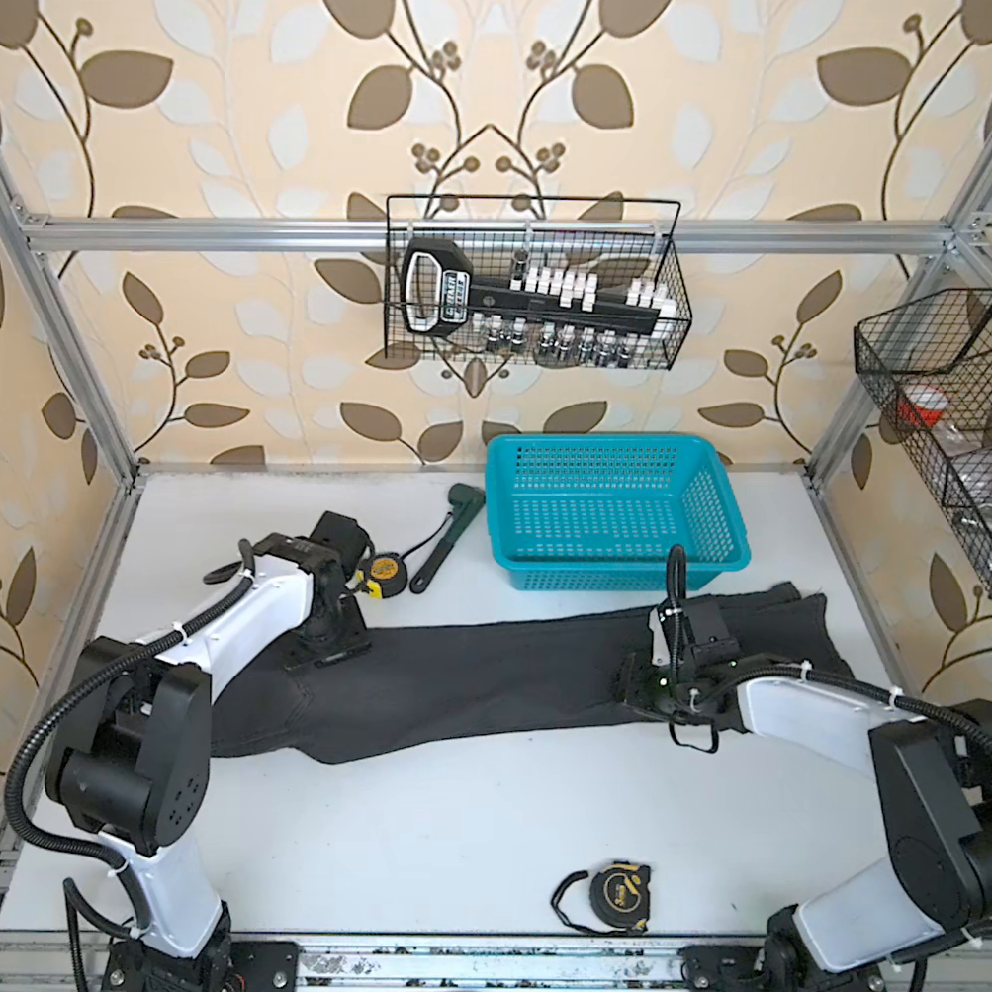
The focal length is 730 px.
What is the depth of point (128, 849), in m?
0.521
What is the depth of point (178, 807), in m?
0.501
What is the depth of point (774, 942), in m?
0.672
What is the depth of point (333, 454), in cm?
124.2
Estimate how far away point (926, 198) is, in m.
0.915
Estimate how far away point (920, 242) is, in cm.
93.4
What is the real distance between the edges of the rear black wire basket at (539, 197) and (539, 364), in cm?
21.4
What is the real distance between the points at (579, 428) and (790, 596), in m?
0.412
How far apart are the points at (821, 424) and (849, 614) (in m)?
0.332
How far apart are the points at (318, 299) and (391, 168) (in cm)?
20.4
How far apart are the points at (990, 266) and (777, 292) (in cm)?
23.7
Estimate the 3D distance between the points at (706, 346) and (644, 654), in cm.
49.2
